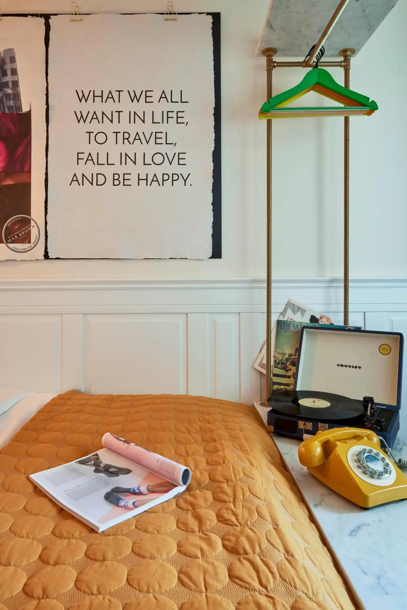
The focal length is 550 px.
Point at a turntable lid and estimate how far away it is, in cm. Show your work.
Pixel: (351, 363)
Endpoints: (298, 354), (401, 371)
Apparent span = sqrt((401 - 298)^2 + (371 - 354)^2) = 104 px
Real span: about 35.5 cm
Depth = focal length * real span / apparent span = 550 * 35.5 / 104 = 187.7 cm
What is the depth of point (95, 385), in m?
2.160
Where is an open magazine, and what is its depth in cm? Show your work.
Pixel: (113, 482)
Endpoints: (43, 491), (190, 474)
Apparent span = sqrt((190 - 43)^2 + (491 - 474)^2) = 148 px
Real span: about 36.8 cm
Depth = focal length * real span / apparent span = 550 * 36.8 / 148 = 136.8 cm
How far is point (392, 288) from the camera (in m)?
2.141
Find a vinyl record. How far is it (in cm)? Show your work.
Pixel: (315, 405)
Endpoints: (268, 401), (362, 409)
Apparent span = sqrt((362 - 268)^2 + (409 - 401)^2) = 94 px
Real span: about 29.7 cm
Depth = focal length * real span / apparent span = 550 * 29.7 / 94 = 173.8 cm
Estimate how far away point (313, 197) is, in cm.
216.1
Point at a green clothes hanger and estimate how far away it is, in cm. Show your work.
Pixel: (322, 88)
Endpoints: (265, 102), (374, 102)
Apparent span = 374 - 265 = 109 px
Real span: about 36.3 cm
Depth = focal length * real span / apparent span = 550 * 36.3 / 109 = 183.2 cm
